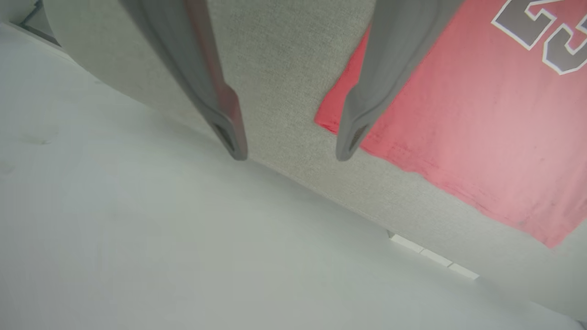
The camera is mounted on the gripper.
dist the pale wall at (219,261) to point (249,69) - 261 millimeters
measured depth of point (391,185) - 297 millimeters
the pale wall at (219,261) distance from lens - 321 millimeters
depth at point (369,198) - 319 millimeters
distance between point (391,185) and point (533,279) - 309 millimeters
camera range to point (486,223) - 298 millimeters
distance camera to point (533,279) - 343 millimeters
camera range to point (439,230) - 325 millimeters
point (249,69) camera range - 253 millimeters
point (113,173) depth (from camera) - 349 millimeters
